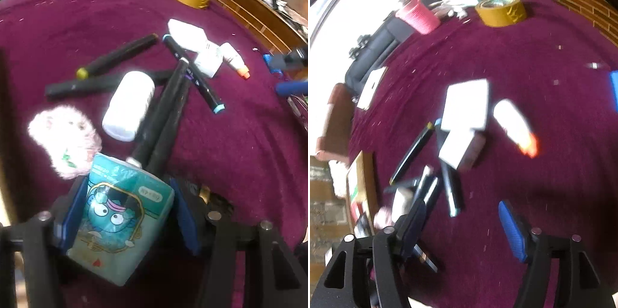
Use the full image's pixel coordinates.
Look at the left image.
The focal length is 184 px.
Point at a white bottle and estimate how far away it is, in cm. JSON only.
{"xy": [130, 103], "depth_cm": 15.2}
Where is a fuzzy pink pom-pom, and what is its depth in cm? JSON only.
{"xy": [67, 136], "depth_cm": 15.6}
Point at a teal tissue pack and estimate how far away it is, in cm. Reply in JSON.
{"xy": [121, 217], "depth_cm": 9.4}
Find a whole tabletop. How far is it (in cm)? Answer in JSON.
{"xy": [76, 19], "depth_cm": 25.5}
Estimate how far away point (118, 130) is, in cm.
15.0
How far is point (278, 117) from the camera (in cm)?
23.8
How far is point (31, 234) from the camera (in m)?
0.060
